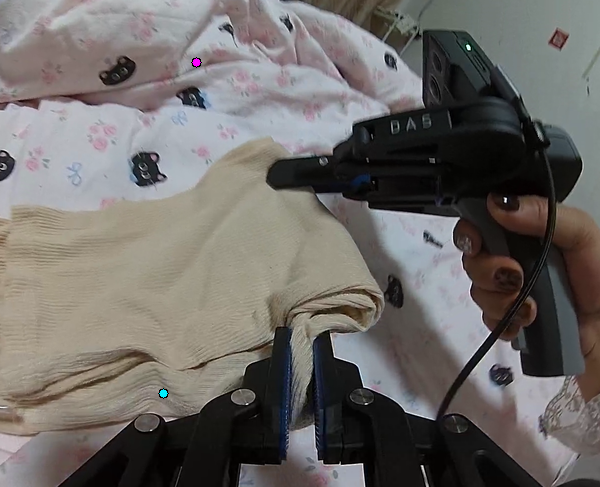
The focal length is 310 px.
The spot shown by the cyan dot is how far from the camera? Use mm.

104 mm

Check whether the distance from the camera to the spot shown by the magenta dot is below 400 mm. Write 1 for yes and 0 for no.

1

